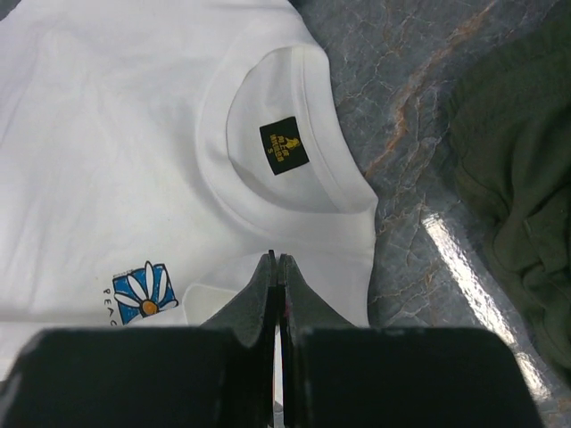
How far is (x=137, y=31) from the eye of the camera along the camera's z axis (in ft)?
1.066

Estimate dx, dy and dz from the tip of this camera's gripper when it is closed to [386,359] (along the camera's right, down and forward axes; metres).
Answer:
(0.011, -0.007, -0.117)

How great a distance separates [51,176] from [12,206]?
6.8 cm

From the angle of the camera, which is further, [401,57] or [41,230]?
[41,230]

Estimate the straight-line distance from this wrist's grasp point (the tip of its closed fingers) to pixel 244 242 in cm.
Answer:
15.6

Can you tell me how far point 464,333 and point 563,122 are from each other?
0.196 metres

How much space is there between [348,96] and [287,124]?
0.052 meters

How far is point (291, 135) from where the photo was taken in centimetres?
28.1

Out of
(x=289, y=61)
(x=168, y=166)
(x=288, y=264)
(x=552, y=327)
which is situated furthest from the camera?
(x=168, y=166)

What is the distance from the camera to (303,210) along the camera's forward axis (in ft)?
0.930

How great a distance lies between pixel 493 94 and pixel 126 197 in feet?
1.018

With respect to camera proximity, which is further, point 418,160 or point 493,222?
point 418,160

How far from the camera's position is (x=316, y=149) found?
0.278 meters

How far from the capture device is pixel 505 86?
7.43 inches

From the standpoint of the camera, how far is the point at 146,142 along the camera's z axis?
1.070 ft

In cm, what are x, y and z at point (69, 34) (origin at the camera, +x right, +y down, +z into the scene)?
(-21.7, -18.2, 34.8)

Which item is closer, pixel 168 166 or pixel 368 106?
pixel 368 106

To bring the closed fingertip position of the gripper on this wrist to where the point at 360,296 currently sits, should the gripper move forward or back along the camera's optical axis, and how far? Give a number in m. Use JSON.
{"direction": "forward", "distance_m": 0.117}

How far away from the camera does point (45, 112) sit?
14.28 inches

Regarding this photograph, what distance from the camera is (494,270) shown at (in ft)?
0.724

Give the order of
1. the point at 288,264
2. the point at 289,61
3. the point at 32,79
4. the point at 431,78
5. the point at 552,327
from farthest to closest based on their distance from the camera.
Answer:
the point at 32,79 > the point at 289,61 > the point at 431,78 > the point at 552,327 > the point at 288,264

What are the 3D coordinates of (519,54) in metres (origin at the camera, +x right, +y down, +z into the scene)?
(0.132, -0.090, 0.193)

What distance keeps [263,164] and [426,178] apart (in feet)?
0.421

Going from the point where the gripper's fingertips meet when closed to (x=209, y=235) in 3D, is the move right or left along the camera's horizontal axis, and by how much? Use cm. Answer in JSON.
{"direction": "left", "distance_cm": 6.5}

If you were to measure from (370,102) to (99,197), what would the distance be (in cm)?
27.2

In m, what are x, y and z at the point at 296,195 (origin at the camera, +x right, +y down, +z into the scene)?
(0.010, -0.016, 0.285)

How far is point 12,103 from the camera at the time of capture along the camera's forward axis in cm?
37.8
